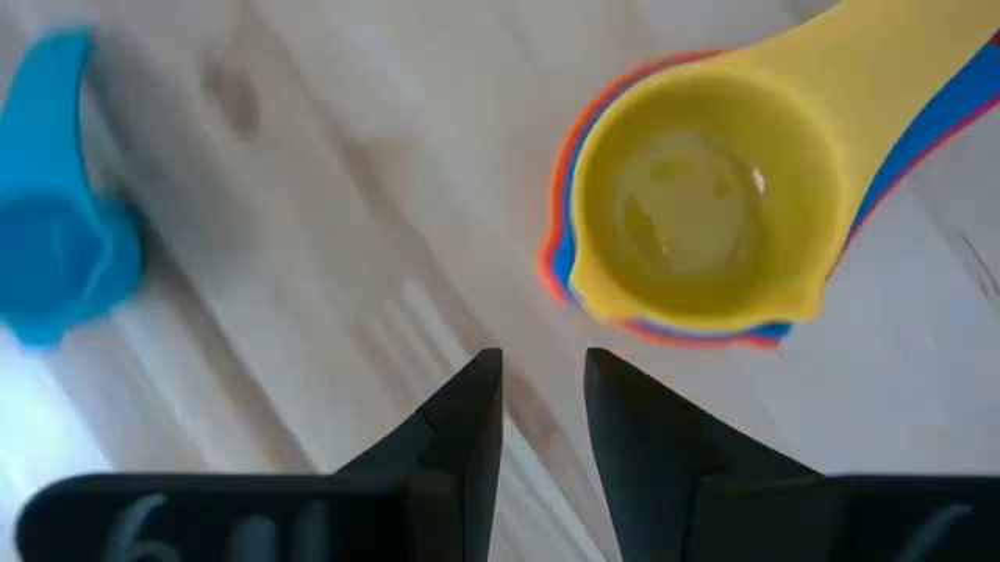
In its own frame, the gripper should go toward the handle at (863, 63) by 3 inches to the right and 3 inches up.
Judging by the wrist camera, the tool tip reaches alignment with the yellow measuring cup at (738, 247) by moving up.
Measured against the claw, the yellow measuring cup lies right.
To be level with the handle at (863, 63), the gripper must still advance 2 inches.
